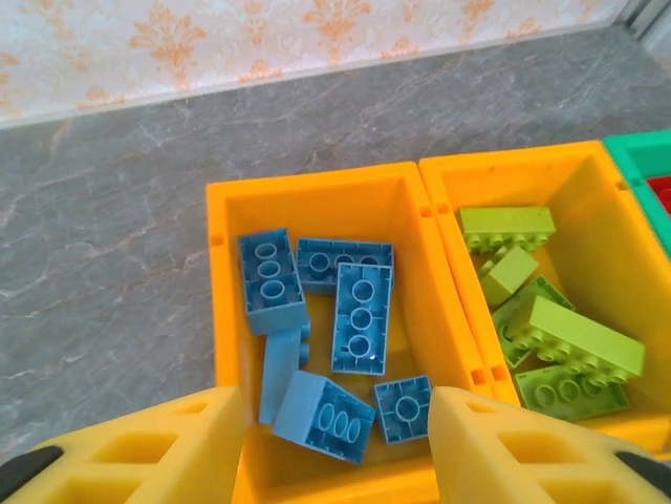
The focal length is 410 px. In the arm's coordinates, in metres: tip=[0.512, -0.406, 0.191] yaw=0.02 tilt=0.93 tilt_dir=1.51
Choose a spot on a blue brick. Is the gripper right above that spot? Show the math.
Blue brick: pixel (320, 417)
Going straight down, the gripper lands at: (312, 434)
Gap right in the image ~ 0.004 m
Gap up in the image ~ 0.008 m
Image right, in the arm's axes = (cos(yaw), sin(yaw)) = (cos(0.02), sin(0.02)) = (1.000, 0.020)
Image up, in the arm's axes = (-sin(yaw), cos(yaw)) = (-0.020, 1.000)
Move = gap right * image right + gap up * image up = 0.004 * (1.000, 0.020) + 0.008 * (-0.020, 1.000) = (0.004, 0.008) m
Target = tip + move = (0.512, -0.406) + (0.004, 0.008) = (0.516, -0.398) m
Distance to move = sqrt(0.004**2 + 0.008**2) = 0.009 m
Lined up (within 0.02 m)? 0.009 < 0.02, so yes
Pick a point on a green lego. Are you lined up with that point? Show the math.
Green lego: pixel (564, 336)
Going straight down, the gripper lands at: (312, 434)
Gap right in the image ~ 0.139 m
Gap up in the image ~ 0.050 m
Image right, in the arm's axes = (cos(yaw), sin(yaw)) = (cos(0.02), sin(0.02)) = (1.000, 0.020)
Image up, in the arm's axes = (-sin(yaw), cos(yaw)) = (-0.020, 1.000)
Move = gap right * image right + gap up * image up = 0.139 * (1.000, 0.020) + 0.050 * (-0.020, 1.000) = (0.138, 0.053) m
Target = tip + move = (0.512, -0.406) + (0.138, 0.053) = (0.650, -0.353) m
Distance to move = sqrt(0.138**2 + 0.053**2) = 0.148 m
Lined up (within 0.02 m)? 0.148 >= 0.02, so no
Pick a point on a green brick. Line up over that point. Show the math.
Green brick: pixel (560, 394)
Going straight down, the gripper lands at: (312, 434)
Gap right in the image ~ 0.152 m
Gap up in the image ~ 0.025 m
Image right, in the arm's axes = (cos(yaw), sin(yaw)) = (cos(0.02), sin(0.02)) = (1.000, 0.020)
Image up, in the arm's axes = (-sin(yaw), cos(yaw)) = (-0.020, 1.000)
Move = gap right * image right + gap up * image up = 0.152 * (1.000, 0.020) + 0.025 * (-0.020, 1.000) = (0.151, 0.028) m
Target = tip + move = (0.512, -0.406) + (0.151, 0.028) = (0.663, -0.378) m
Distance to move = sqrt(0.151**2 + 0.028**2) = 0.154 m
Already lined up (within 0.02 m)? 0.154 >= 0.02, so no
